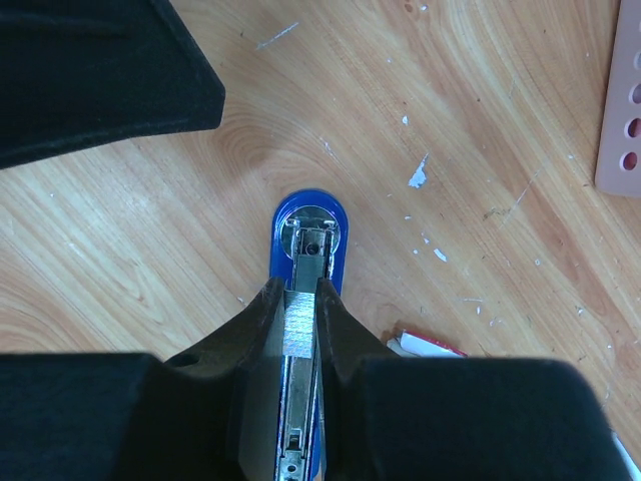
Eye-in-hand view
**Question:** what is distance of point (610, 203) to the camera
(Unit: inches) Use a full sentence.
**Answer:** The estimated depth of point (610, 203) from the camera is 8.1 inches.

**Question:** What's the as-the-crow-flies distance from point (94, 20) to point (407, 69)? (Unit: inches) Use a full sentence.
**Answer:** The Euclidean distance from point (94, 20) to point (407, 69) measures 5.7 inches.

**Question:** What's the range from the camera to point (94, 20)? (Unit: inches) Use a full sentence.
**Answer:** Point (94, 20) has a depth from the camera of 3.0 inches.

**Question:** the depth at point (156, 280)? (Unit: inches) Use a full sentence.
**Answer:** The camera depth at point (156, 280) is 7.5 inches.

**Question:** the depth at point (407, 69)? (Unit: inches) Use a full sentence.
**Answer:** The z-distance from the camera to point (407, 69) is 7.3 inches.

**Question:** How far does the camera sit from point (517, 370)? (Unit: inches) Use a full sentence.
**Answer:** Point (517, 370) is at a depth of 1.3 inches.

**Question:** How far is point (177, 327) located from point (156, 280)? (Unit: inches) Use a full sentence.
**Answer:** Between point (177, 327) and point (156, 280), the distance is 1.0 inches.

